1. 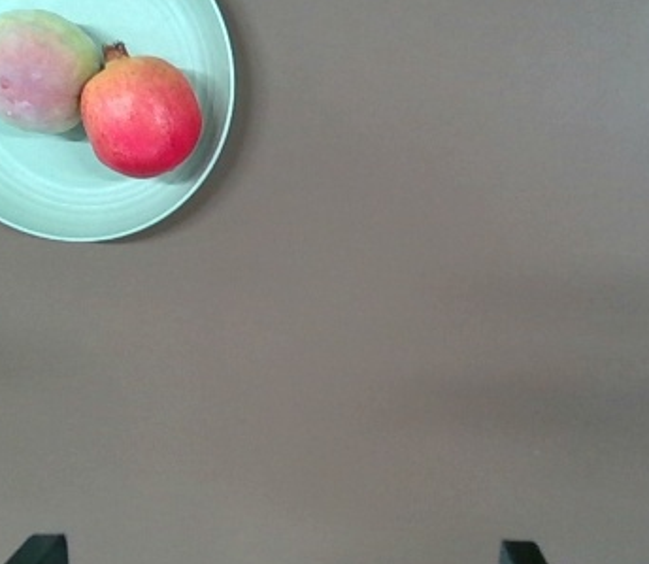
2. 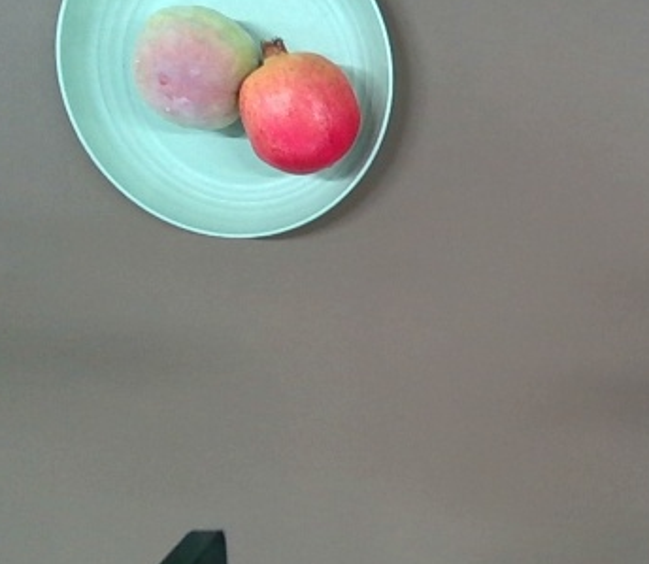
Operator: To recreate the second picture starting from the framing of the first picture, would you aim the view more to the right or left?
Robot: left
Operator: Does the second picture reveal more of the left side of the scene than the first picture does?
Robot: yes
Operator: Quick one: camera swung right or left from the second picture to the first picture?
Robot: right
